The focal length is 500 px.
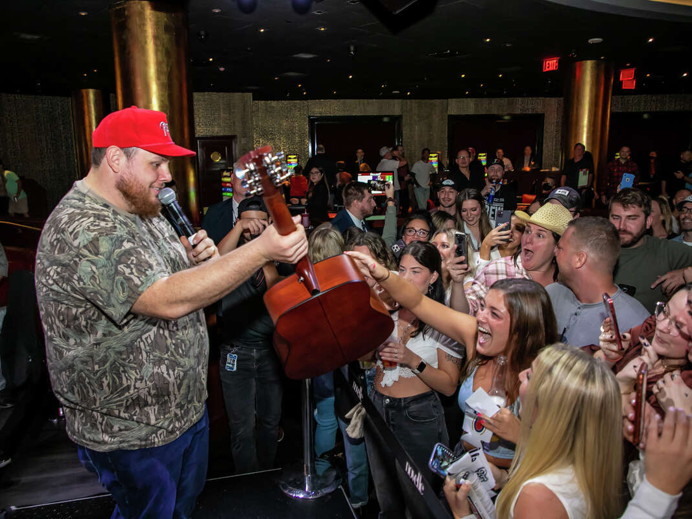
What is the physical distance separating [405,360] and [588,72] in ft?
35.3

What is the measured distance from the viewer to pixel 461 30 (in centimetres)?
814

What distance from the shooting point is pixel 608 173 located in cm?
1082

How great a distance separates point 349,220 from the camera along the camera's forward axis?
4.70 metres

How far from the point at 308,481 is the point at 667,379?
188 cm

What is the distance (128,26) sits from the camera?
5.19 metres

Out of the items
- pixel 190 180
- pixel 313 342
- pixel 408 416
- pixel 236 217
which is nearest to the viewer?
pixel 313 342

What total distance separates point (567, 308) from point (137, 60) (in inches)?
190

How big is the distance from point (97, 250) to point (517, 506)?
1.43 metres

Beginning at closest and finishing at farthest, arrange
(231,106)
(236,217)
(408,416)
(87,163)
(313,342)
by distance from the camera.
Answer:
(313,342)
(408,416)
(236,217)
(87,163)
(231,106)

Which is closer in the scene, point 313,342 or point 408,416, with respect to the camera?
point 313,342

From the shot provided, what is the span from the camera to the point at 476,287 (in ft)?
10.3

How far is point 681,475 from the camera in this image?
1.15 meters

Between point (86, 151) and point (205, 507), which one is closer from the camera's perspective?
point (205, 507)

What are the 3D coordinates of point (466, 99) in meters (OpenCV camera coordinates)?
(4.23, -5.61, 17.61)

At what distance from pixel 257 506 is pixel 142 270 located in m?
1.56

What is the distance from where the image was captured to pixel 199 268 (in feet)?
4.94

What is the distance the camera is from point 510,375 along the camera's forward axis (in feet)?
6.48

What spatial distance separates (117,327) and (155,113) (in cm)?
77

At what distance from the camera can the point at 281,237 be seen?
1465mm

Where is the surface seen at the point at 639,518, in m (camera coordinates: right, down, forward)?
(0.69, 0.61, 1.19)

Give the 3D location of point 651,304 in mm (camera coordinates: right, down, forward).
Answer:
(1994, 295, 3300)
